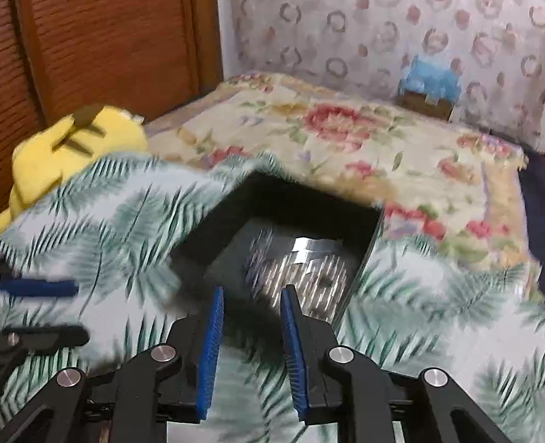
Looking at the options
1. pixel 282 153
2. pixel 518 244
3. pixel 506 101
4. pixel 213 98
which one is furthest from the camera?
pixel 506 101

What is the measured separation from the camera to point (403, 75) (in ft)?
5.589

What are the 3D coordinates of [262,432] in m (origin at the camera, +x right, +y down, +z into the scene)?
(-0.004, 0.142, 0.176)

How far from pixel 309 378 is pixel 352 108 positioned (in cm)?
126.1

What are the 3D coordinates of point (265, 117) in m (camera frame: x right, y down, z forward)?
(-0.024, -0.387, 1.120)

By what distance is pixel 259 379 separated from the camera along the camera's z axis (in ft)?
0.673

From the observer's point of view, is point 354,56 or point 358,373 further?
point 354,56

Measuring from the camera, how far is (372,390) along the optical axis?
0.220 ft

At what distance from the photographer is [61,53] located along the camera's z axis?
2.202 feet

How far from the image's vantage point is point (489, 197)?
790 millimetres

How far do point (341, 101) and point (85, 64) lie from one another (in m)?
1.003

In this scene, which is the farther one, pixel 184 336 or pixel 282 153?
pixel 282 153

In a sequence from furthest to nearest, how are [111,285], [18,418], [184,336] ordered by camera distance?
[111,285], [184,336], [18,418]

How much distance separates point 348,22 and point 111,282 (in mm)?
1999

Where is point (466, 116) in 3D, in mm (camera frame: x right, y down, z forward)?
(1243, -655, 1623)

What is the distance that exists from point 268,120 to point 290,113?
11.2 cm

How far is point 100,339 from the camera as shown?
22.2cm

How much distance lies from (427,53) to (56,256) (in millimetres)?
2038

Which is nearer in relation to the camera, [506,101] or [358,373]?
[358,373]

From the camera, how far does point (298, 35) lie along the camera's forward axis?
6.004 ft

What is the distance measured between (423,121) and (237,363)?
1.221 m

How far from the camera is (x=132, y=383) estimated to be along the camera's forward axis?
0.204 feet

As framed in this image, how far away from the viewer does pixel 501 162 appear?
93.3 centimetres
